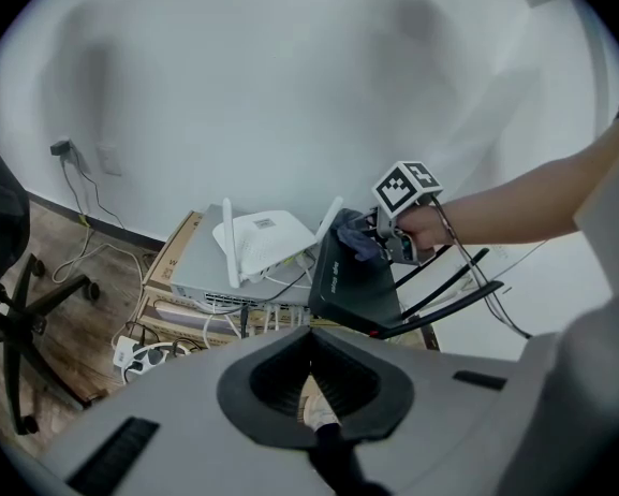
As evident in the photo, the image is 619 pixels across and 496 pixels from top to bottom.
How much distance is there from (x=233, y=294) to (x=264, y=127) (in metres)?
0.331

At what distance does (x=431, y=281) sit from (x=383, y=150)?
0.567 meters

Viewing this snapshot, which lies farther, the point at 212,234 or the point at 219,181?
the point at 219,181

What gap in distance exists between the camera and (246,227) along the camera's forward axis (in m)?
0.273

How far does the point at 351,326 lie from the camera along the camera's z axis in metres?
0.246

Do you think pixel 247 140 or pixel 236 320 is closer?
pixel 236 320

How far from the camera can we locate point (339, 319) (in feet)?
0.785

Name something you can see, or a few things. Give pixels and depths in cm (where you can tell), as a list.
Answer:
- black antennas [450,283]
- cloth [358,238]: 34.3 cm

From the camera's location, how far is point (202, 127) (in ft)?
0.868

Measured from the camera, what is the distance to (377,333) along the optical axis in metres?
0.241

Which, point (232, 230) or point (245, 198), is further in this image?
point (245, 198)

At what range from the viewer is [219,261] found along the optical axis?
244 millimetres

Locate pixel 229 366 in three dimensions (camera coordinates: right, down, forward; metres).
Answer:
(-0.034, 0.050, 0.055)

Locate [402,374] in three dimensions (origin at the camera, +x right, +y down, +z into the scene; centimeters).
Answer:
(3.7, 5.1, 5.0)

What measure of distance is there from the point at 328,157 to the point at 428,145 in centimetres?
25.6

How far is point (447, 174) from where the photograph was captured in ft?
1.170

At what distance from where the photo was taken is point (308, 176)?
14.73 inches

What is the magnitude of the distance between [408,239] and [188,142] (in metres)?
0.498
